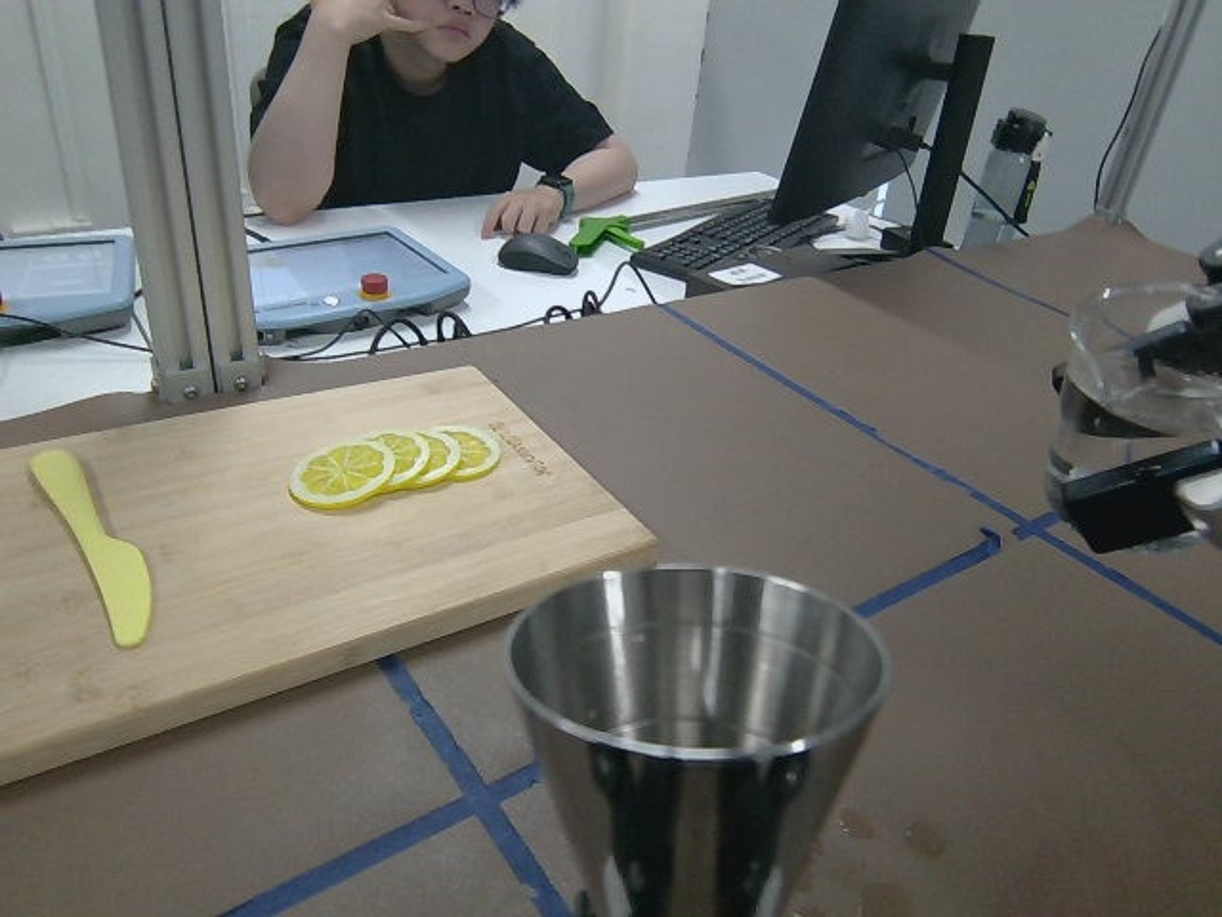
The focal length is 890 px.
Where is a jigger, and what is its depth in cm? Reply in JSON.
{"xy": [701, 702], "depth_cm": 14.5}
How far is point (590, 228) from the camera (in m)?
1.293
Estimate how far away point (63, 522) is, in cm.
45.1
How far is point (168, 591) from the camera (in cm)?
41.8
